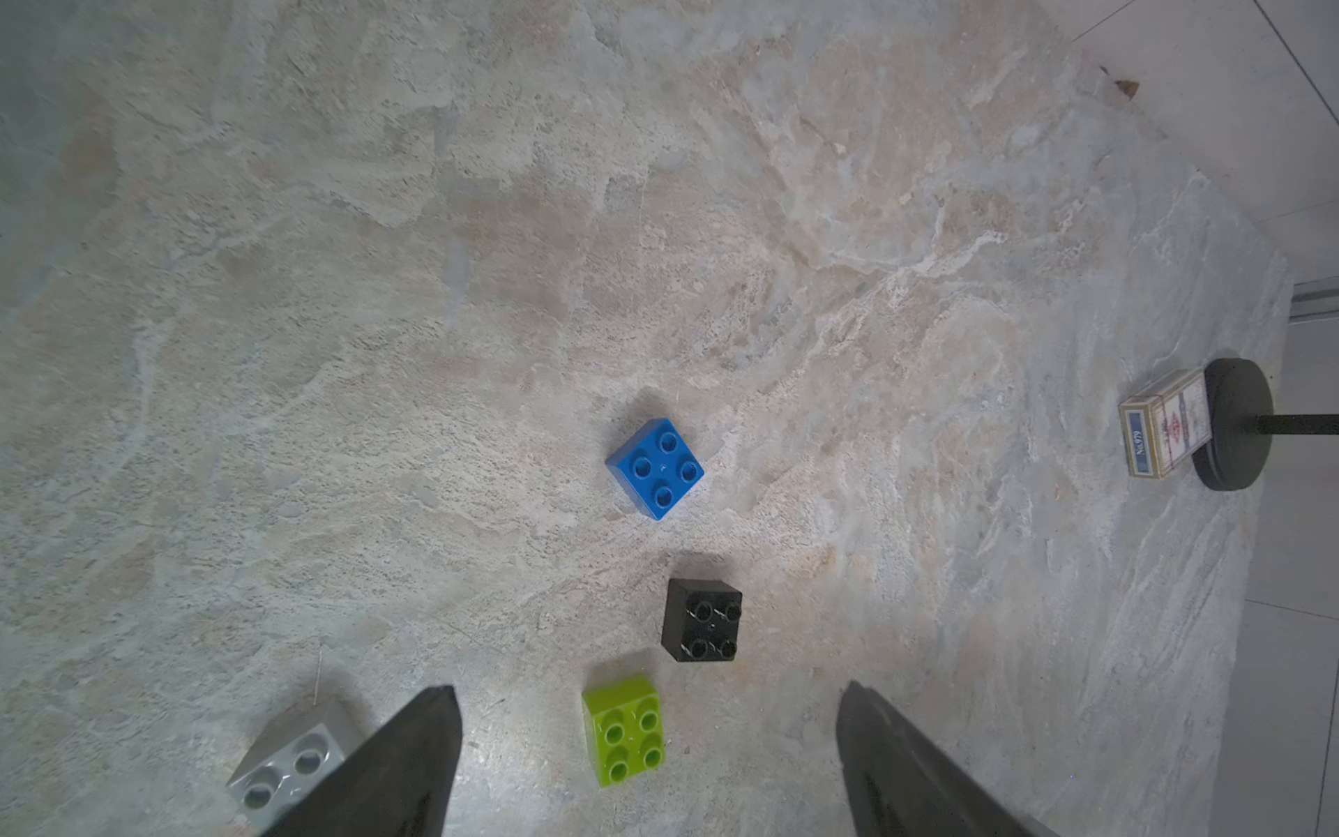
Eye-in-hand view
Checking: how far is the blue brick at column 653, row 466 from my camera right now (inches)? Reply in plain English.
Maybe 8 in.
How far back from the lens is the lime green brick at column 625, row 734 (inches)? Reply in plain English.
Depth: 8 in.
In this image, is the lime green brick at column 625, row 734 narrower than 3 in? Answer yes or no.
Yes
